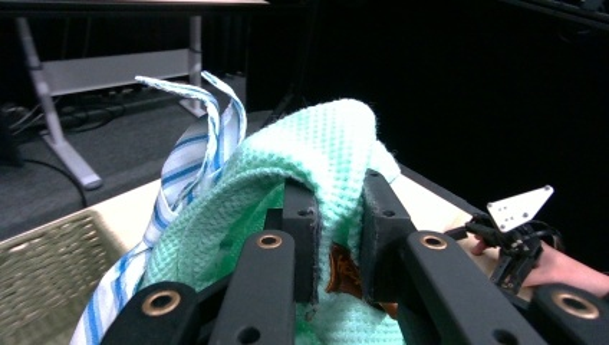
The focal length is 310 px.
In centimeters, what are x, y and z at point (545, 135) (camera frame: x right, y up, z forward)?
(84.4, 13.0, 108.6)

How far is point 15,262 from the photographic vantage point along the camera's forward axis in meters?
0.278

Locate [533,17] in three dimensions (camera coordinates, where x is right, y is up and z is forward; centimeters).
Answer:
(74.7, 50.5, 100.9)

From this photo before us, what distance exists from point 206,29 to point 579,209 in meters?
2.246

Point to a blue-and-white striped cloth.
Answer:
(187, 161)

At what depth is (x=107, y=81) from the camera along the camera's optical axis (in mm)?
1552

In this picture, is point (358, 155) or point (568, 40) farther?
point (568, 40)

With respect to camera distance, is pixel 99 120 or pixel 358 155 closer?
pixel 358 155

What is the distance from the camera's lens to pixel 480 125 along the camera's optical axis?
122.9cm

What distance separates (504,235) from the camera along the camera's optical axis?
17.69 inches

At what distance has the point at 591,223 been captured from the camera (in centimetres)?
106.7

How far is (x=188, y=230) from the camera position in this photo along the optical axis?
110 millimetres

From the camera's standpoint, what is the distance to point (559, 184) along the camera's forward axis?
3.603 feet

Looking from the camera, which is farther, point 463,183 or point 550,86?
point 463,183

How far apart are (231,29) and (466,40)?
1693mm

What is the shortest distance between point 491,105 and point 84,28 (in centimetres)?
185.5

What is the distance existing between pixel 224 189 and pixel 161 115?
2014 millimetres

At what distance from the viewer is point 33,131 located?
1532mm
